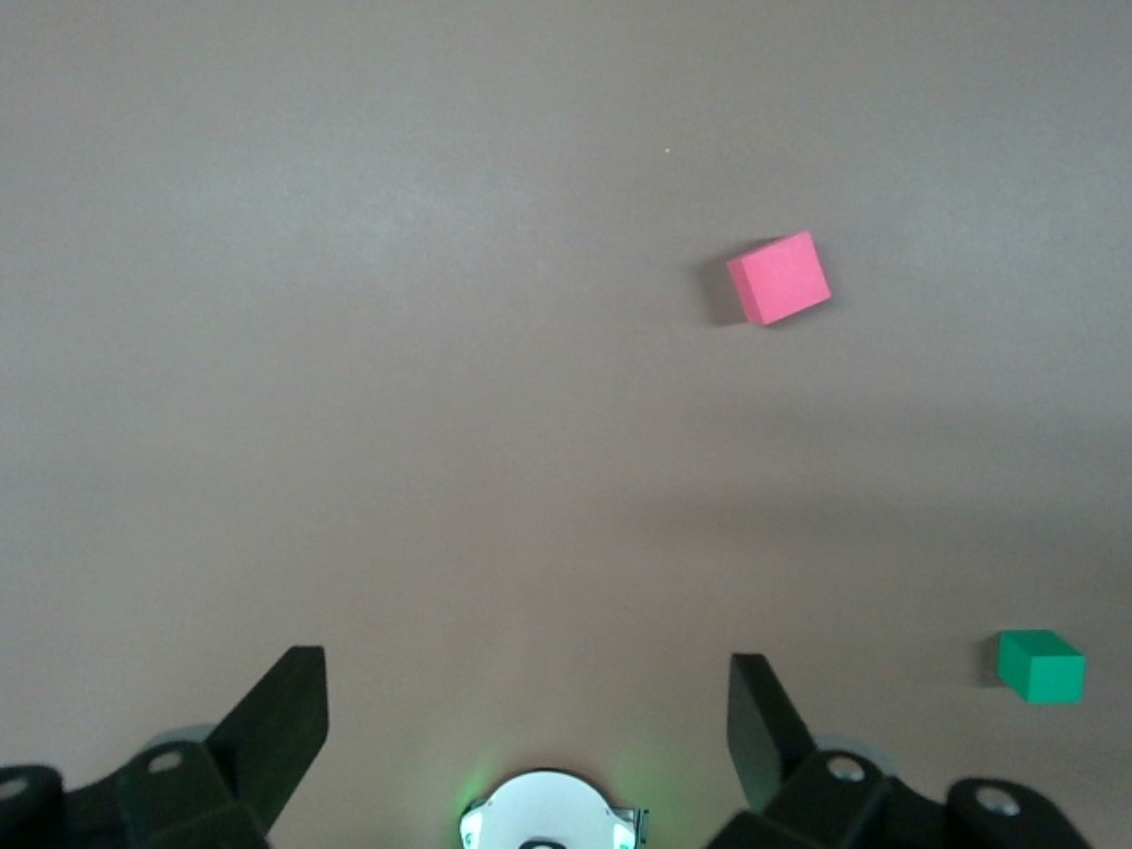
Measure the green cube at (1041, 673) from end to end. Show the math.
Actual span ≈ 7.0 cm
Edges: (1041, 630), (1041, 703)
Apparent span = 703 - 630 = 73 px
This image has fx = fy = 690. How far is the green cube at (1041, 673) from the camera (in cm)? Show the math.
Depth = focal length * actual span / apparent span = 690 * 7.0 / 73 = 66.2 cm
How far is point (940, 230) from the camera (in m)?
0.612
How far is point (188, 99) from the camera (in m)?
0.612
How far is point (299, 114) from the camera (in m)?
0.612
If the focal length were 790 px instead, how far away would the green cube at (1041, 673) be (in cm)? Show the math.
Depth = focal length * actual span / apparent span = 790 * 7.0 / 73 = 75.8 cm
